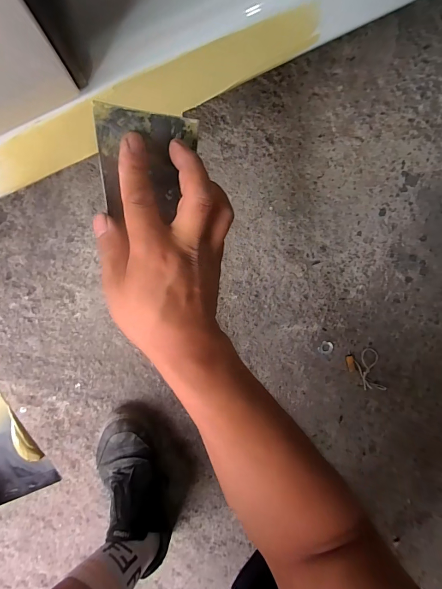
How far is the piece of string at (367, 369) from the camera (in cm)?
52.4
